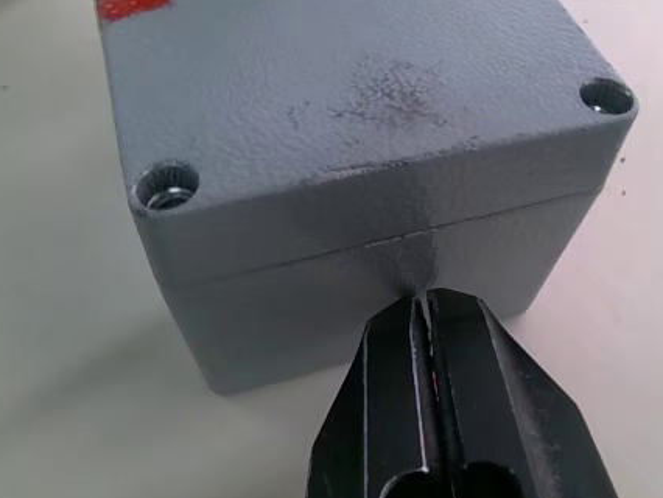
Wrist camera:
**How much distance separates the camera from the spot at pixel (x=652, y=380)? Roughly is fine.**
0.11 m

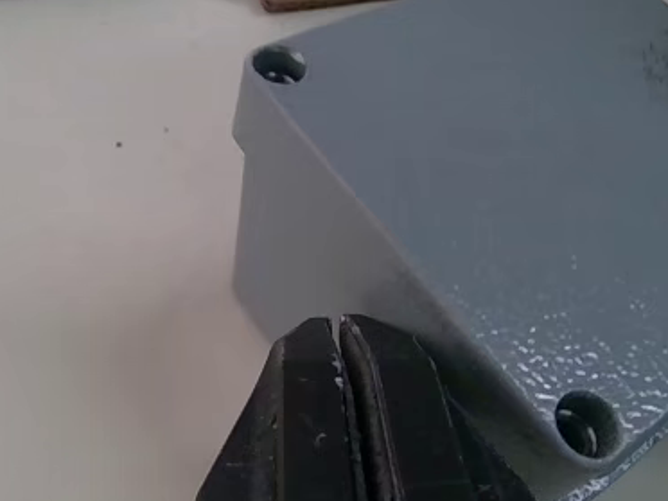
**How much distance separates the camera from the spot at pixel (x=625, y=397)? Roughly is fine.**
0.08 m

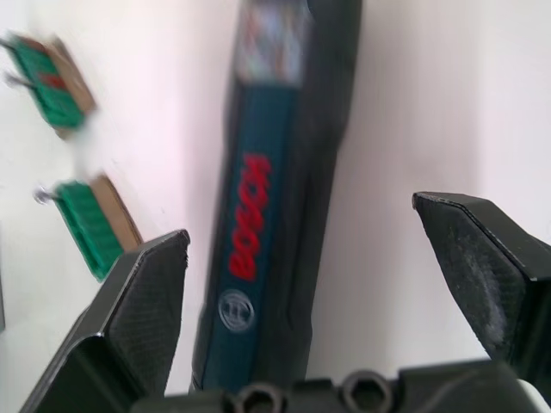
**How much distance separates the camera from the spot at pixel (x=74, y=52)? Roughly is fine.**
0.15 m

